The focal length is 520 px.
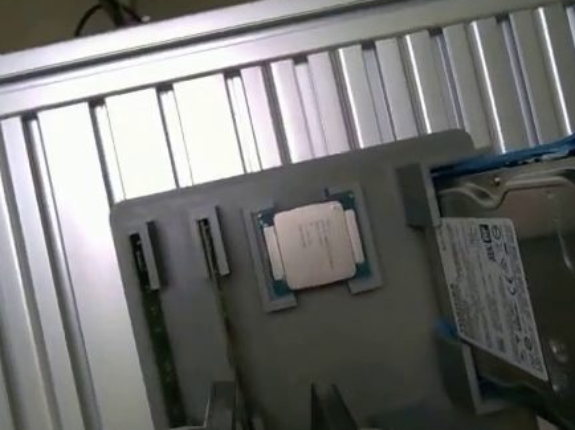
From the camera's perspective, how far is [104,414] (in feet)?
0.93

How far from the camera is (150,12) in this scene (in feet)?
3.62

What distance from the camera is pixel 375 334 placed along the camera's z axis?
0.968 ft

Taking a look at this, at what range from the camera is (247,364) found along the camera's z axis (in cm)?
28.8

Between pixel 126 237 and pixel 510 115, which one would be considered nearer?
pixel 126 237

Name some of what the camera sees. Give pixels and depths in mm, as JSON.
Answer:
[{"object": "ram", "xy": [156, 335], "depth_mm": 280}, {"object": "grey holder", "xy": [342, 340], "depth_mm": 293}, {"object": "square silver processor", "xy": [314, 245], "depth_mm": 278}, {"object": "hard drive", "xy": [531, 289], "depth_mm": 198}]

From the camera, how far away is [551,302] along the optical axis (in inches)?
7.41

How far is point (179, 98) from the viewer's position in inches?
11.52

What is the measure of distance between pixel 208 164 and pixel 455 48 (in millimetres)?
158

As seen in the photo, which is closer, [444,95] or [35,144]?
[35,144]

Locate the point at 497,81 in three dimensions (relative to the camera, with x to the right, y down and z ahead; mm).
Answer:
(121, -78, 312)

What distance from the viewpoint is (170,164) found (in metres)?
0.29

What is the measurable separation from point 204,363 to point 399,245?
126 mm

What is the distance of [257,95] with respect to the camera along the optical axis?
11.72 inches

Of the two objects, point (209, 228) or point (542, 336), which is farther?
point (209, 228)

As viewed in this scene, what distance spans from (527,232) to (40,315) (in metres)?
0.25

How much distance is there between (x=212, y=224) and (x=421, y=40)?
16.3 centimetres

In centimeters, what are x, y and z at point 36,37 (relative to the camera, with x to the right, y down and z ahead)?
(-55.6, -39.4, 109.1)
